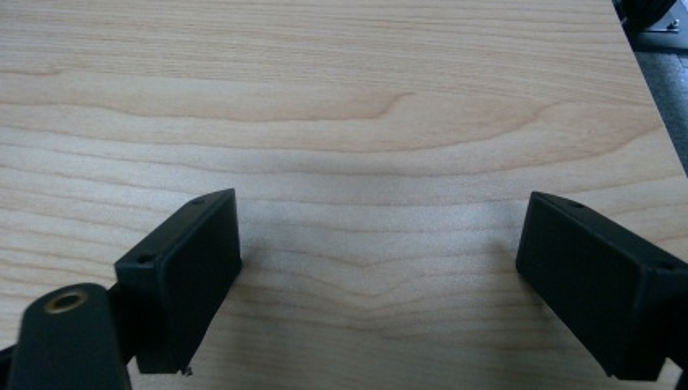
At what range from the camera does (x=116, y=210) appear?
117 mm

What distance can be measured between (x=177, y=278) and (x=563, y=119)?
5.47 inches

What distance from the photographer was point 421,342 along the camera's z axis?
100mm

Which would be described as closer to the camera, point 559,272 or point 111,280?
point 559,272

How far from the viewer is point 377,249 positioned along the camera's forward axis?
0.363ft

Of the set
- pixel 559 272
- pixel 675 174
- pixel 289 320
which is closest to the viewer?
pixel 559 272

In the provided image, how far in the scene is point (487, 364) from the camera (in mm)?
97

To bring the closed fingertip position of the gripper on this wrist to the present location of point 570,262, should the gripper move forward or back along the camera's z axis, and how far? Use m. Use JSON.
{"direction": "back", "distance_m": 0.037}

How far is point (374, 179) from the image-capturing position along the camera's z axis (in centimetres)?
12.1

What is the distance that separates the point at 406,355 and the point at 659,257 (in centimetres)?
6.3

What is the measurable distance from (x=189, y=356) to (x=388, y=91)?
11.0 cm

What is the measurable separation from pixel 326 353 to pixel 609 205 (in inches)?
4.09

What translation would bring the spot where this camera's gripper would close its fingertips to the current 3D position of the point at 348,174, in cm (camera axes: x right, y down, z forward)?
(-0.7, -1.3, 0.9)

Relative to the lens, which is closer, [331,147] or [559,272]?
[559,272]

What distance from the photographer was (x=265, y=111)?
13.3cm

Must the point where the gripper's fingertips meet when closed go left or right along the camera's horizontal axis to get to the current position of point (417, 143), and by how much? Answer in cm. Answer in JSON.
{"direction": "right", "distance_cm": 1.8}

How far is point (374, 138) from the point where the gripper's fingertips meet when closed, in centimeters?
3.1

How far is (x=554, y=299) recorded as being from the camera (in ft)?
0.27

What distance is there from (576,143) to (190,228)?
0.13m

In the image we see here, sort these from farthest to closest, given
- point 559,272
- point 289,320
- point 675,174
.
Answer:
point 675,174 > point 289,320 > point 559,272

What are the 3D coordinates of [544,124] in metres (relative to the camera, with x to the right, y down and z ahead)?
(0.075, -0.026, 0.131)

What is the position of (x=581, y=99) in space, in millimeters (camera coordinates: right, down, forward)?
(93, -37, 136)

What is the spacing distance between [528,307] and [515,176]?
0.04 metres

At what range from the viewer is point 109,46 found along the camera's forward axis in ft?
0.49

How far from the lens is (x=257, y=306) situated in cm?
10.4

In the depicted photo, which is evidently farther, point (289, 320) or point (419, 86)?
point (419, 86)

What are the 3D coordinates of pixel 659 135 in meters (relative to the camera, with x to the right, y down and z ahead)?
(0.116, -0.022, 0.129)
